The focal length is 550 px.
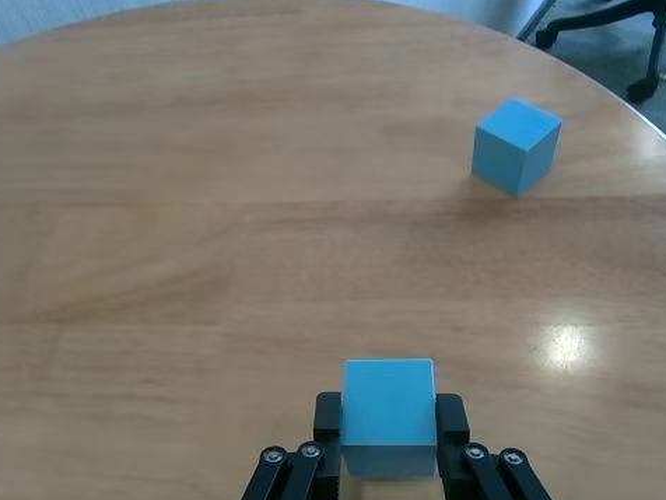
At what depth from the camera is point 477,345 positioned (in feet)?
0.734

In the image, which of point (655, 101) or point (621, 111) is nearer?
point (621, 111)

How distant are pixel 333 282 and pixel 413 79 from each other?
0.530 ft

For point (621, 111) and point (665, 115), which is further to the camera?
point (665, 115)

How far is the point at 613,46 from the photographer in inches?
63.77

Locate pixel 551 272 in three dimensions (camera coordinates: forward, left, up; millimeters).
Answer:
(242, -98, -10)

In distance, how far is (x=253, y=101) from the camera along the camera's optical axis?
1.158 feet

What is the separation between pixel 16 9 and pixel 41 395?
378mm

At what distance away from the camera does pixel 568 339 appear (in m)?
0.220

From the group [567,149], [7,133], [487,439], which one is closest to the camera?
[487,439]

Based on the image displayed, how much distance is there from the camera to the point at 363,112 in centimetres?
33.2

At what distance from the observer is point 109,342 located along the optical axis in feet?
0.813

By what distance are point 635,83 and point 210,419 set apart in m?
1.582

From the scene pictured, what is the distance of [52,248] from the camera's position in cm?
29.1

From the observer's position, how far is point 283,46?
1.278 ft

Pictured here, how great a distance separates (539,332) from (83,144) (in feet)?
0.938

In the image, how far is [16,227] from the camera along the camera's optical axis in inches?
12.02

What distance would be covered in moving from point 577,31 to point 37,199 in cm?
178.4

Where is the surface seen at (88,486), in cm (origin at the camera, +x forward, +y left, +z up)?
(20.6, 9.2, -8.9)

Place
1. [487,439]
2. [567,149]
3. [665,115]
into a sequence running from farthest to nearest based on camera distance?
[665,115], [567,149], [487,439]

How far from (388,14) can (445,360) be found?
0.280m

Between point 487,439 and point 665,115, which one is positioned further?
point 665,115

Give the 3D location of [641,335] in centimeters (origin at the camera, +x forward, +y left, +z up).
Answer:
(21.6, -12.6, -3.5)
